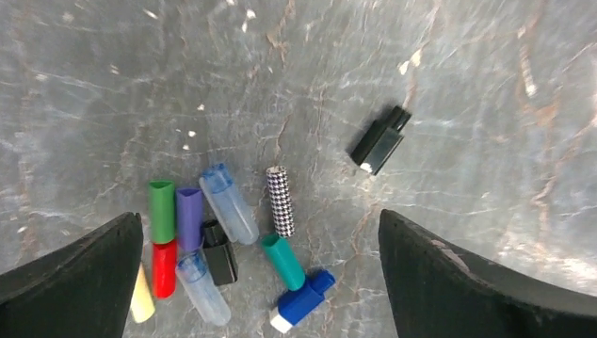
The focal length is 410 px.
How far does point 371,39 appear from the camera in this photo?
18.8 centimetres

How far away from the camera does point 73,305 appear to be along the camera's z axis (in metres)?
0.090

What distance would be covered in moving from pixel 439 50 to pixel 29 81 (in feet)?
0.618

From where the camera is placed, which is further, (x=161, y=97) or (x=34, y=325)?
(x=161, y=97)

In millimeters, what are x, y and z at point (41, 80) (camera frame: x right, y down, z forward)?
(-117, -40, 175)

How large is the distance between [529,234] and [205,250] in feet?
0.574

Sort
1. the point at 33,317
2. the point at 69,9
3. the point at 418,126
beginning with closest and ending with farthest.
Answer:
the point at 33,317 → the point at 69,9 → the point at 418,126

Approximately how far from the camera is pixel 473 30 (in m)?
0.192

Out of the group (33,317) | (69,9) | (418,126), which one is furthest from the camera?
(418,126)

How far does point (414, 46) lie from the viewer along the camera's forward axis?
7.52 inches

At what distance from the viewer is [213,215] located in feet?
0.668

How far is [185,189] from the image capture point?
0.197 m

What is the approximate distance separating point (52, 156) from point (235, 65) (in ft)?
0.325

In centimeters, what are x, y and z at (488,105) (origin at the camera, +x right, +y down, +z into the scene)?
(9.1, -3.1, 20.5)

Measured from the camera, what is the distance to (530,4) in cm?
19.2

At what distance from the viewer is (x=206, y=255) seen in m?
0.201

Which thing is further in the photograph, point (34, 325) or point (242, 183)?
point (242, 183)

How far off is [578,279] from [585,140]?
84mm

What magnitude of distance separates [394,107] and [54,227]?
18.1 cm

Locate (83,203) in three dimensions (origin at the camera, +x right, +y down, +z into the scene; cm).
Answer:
(-10.8, 1.8, 19.6)

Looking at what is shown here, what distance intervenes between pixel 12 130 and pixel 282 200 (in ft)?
0.436

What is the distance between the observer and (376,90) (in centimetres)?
19.6

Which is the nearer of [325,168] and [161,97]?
[161,97]
